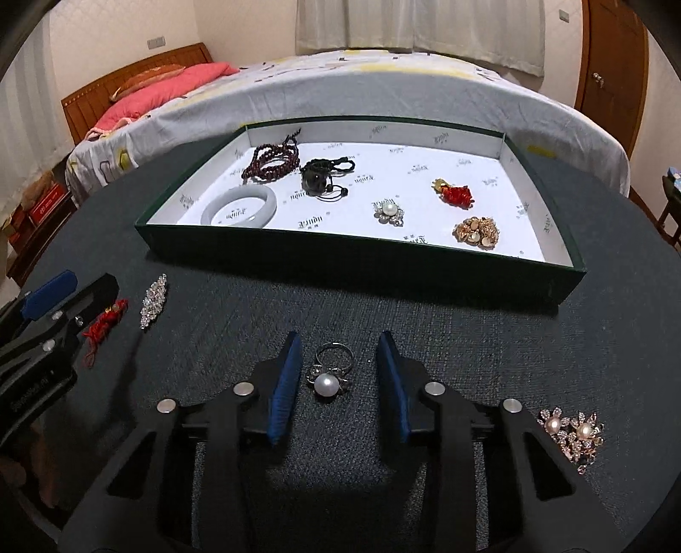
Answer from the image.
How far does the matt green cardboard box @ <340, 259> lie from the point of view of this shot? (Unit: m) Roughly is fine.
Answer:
0.14 m
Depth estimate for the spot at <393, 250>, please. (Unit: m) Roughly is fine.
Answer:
0.13 m
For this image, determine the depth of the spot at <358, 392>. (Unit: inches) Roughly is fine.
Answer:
5 in
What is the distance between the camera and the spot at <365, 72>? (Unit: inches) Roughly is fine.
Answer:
15 in
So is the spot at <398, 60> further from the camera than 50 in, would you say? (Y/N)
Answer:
N
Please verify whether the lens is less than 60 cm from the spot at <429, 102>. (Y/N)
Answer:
Y
